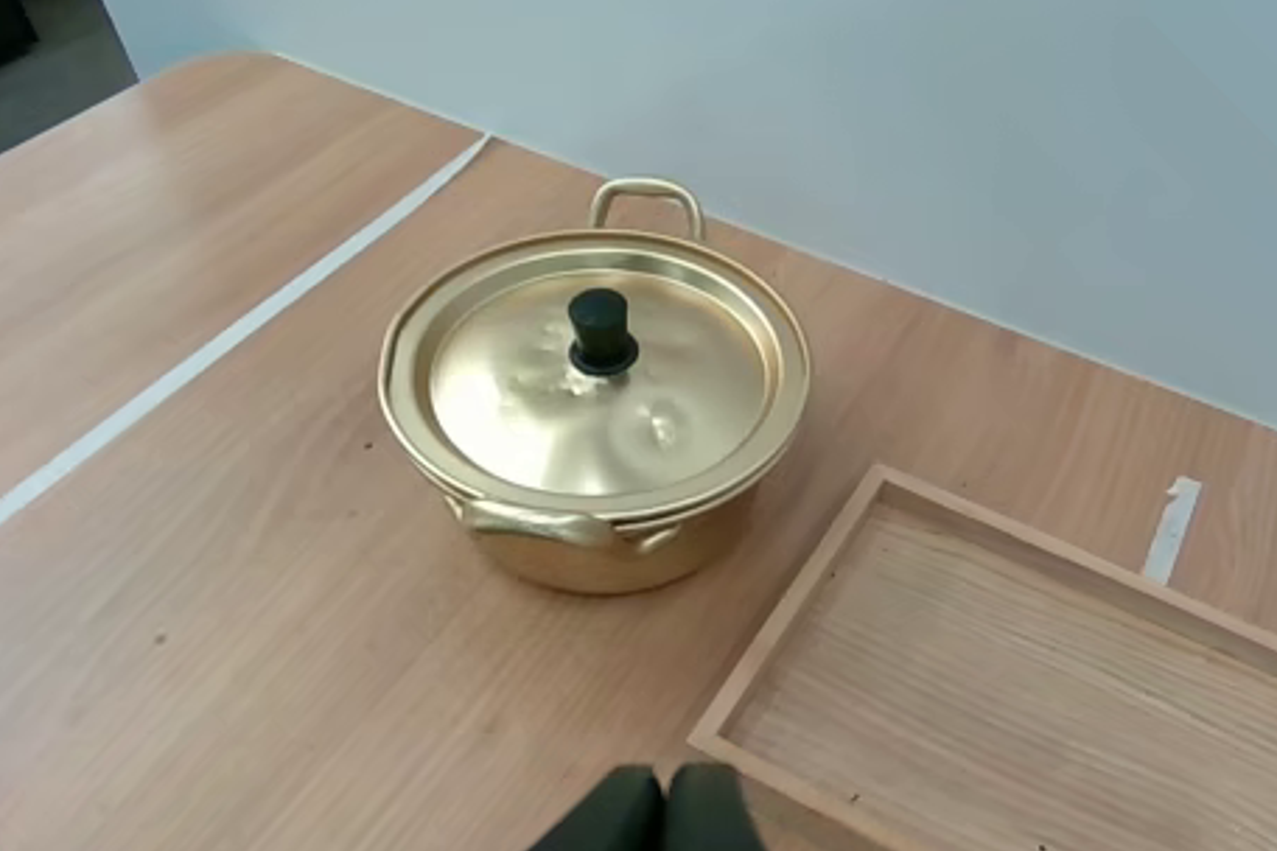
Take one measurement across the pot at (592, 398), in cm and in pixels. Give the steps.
Actual size ~ 16.9 cm
Opposite edges: (496, 246), (725, 550)
Size in the image = sqrt((725 - 496)**2 + (550 - 246)**2) = 381 px
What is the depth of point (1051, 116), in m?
0.490
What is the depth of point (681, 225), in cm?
61.7
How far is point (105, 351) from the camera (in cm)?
51.9
